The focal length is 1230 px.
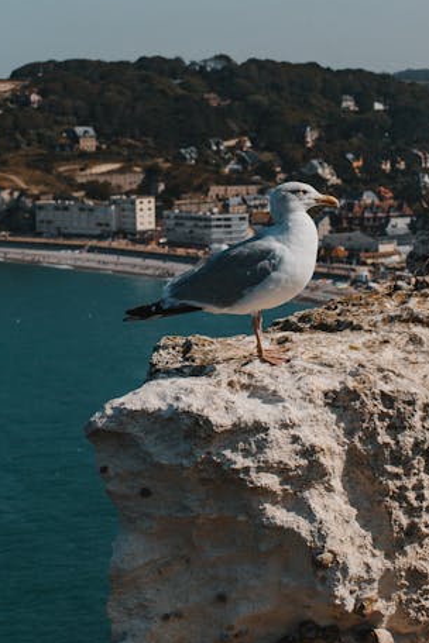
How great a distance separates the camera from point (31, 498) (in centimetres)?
3588

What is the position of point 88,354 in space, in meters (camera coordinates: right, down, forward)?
(-6.38, 1.67, 62.46)

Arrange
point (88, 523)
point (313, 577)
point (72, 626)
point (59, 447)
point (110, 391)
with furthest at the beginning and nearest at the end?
point (110, 391), point (59, 447), point (88, 523), point (72, 626), point (313, 577)

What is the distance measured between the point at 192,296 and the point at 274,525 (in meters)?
1.63

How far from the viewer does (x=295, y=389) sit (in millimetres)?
7265

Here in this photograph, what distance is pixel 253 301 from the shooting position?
7851 millimetres

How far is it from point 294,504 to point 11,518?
91.4 ft

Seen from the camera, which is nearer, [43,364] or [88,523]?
[88,523]

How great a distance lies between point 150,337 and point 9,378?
46.6ft

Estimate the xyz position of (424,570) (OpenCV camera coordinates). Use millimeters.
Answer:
(1253, 1487, 7355)

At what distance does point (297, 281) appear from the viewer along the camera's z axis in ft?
26.2

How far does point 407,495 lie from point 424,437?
36cm

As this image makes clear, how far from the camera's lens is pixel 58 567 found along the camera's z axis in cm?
2985

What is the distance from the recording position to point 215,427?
23.2ft

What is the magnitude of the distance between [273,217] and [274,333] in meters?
0.82

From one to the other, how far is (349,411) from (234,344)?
1.36 metres

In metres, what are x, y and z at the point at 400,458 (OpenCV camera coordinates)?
(1.10, 0.81, 7.27)

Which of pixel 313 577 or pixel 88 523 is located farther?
pixel 88 523

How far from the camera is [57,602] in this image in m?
27.6

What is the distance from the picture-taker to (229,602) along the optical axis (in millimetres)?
7390

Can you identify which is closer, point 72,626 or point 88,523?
point 72,626

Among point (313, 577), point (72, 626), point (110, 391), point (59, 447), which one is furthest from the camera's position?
point (110, 391)

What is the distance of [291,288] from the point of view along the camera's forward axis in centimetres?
793
